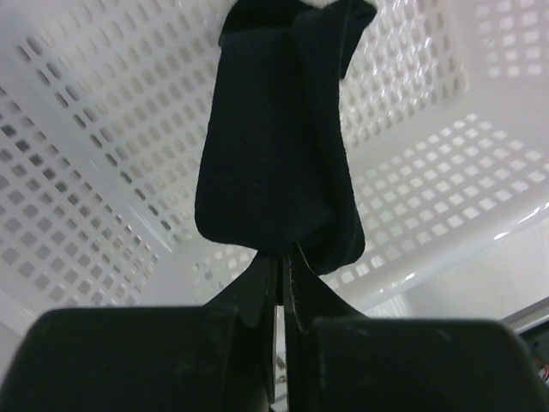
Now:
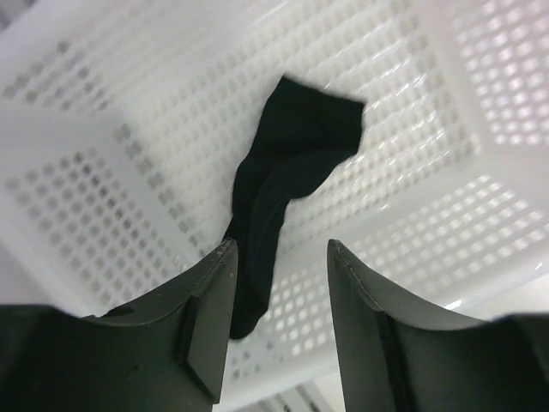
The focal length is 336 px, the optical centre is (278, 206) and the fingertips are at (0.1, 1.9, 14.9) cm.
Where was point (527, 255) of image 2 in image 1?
[527, 197]
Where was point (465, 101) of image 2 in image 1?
[460, 25]
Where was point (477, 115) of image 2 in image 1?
[471, 43]
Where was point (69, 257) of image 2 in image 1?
out of view
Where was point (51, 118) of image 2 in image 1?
out of view
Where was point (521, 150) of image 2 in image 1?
[517, 84]
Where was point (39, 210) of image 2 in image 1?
out of view
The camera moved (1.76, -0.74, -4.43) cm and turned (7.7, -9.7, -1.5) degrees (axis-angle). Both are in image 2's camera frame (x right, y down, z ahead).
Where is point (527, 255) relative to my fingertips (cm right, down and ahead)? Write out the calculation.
In image 1: (527, 197)
Lens distortion: small
With the camera's turn undone = (527, 197) rotated by (-7.7, 9.7, 1.5) degrees = (631, 253)
Disparity in x = 631 - 527 = 104 px
Pixels from centre = 631 - 278 = 353 px
Depth = (focal length * move right - pixels from centre * move ahead) / disparity = (336 * 1.76 - 353 * (-4.43)) / 104 = (591.36 - (-1563.79)) / 104 = 2155.15 / 104 = 20.7 cm
Right of the camera: about 15.5 cm
Down from the camera: about 3.0 cm
From the fingertips = (right, down, depth) - fingertips = (15.5, 3.0, 20.7) - (0.1, 1.9, 14.9) = (15.4, 1.1, 5.8) cm
If I closed now, would that point be between the fingertips? no
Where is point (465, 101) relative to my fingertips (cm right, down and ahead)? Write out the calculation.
In image 1: (460, 25)
Lens distortion: small
With the camera's turn undone = (460, 25) rotated by (-7.7, 9.7, 1.5) degrees = (531, 69)
Disparity in x = 531 - 465 = 66 px
Pixels from centre = 531 - 278 = 253 px
Depth = (focal length * move right - pixels from centre * move ahead) / disparity = (336 * 1.76 - 253 * (-4.43)) / 66 = (591.36 - (-1120.79)) / 66 = 1712.15 / 66 = 25.9 cm
Right of the camera = (x - centre x) * depth / focal length = (465 - 278) * 25.9 / 336 = 14.4 cm
Down from the camera = (y - centre y) * depth / focal length = (101 - 206) * 25.9 / 336 = -8.1 cm
From the fingertips = (right, down, depth) - fingertips = (14.4, -8.1, 25.9) - (0.1, 1.9, 14.9) = (14.3, -10.0, 11.0) cm
If I closed now, would that point be between the fingertips? no
